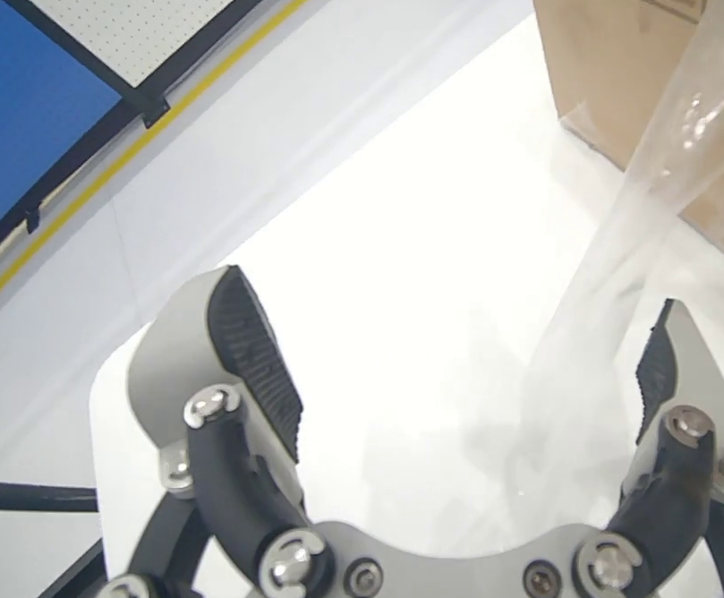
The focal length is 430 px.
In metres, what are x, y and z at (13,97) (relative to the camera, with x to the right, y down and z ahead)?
(-1.312, -0.760, 1.769)

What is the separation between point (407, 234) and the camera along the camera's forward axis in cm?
26.4

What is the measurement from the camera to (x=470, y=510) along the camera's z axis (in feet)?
0.616

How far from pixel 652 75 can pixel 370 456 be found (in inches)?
8.24

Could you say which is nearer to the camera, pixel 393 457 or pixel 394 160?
pixel 393 457

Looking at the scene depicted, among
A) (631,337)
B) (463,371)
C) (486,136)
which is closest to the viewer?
(631,337)

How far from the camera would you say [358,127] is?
131.4 cm

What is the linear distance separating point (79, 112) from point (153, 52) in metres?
0.386

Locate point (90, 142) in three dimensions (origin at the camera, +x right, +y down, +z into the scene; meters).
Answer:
(-1.147, -0.665, 1.989)

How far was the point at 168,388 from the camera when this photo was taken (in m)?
0.090

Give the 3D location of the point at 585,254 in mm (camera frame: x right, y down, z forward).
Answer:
(102, -20, 182)

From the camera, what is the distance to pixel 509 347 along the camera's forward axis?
0.205 meters

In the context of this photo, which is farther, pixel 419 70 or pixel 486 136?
pixel 419 70

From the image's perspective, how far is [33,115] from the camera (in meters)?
1.841

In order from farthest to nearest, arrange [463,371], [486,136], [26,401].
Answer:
[26,401], [486,136], [463,371]

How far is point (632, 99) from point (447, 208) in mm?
121

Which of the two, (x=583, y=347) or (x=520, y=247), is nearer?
(x=583, y=347)

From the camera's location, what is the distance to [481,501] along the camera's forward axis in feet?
0.612

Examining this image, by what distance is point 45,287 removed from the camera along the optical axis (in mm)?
1833

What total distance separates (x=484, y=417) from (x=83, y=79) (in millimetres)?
2202

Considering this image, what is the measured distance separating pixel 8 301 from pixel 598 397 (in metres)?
2.327

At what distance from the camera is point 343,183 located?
1.018ft

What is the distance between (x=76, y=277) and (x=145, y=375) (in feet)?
6.364
